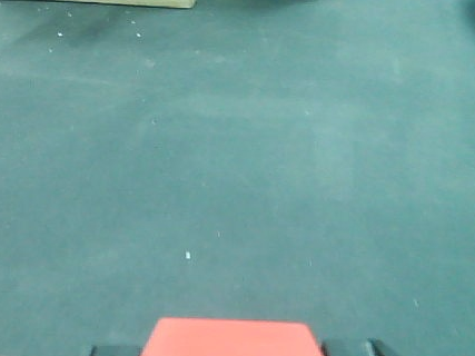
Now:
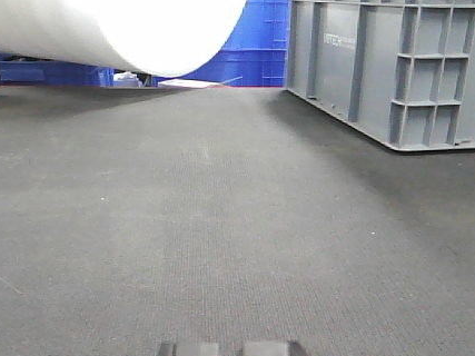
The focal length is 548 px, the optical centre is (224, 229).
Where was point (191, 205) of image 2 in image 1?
[378, 129]
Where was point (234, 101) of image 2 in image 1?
[435, 2]
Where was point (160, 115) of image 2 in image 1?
[359, 15]
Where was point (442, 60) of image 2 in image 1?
out of view
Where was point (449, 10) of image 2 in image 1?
out of view
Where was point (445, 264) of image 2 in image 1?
out of view
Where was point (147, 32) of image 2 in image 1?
out of view
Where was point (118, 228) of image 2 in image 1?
[316, 145]
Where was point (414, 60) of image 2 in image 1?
out of view
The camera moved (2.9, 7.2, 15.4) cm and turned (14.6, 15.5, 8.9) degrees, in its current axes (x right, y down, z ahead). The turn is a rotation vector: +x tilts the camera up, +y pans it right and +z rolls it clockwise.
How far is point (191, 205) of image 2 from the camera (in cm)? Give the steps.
Match in image 1: (378, 129)
Lens distortion: small
Corrected for the turn = (378, 129) rotated by (-14.6, -15.5, -8.9) degrees = (219, 261)
Shift in y = 261 - 205 = 56 px
Pixels from centre = 261 - 229 = 32 px
Depth = (focal length * move down - pixels from centre * move ahead) / shift = (548 * 7.2 - 32 * 15.4) / 56 = (3945.6 - 492.8) / 56 = 3452.8 / 56 = 61.7 cm
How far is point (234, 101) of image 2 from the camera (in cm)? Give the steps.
Match in image 1: (435, 2)
Lens distortion: small
Corrected for the turn = (435, 2) rotated by (-14.6, -15.5, -8.9) degrees = (246, 146)
Shift in y = 146 - 101 = 45 px
Pixels from centre = 146 - 229 = -83 px
Depth = (focal length * move down - pixels from centre * move ahead) / shift = (548 * 7.2 - (-83) * 15.4) / 45 = (3945.6 - (-1278.2)) / 45 = 5223.8 / 45 = 116.1 cm
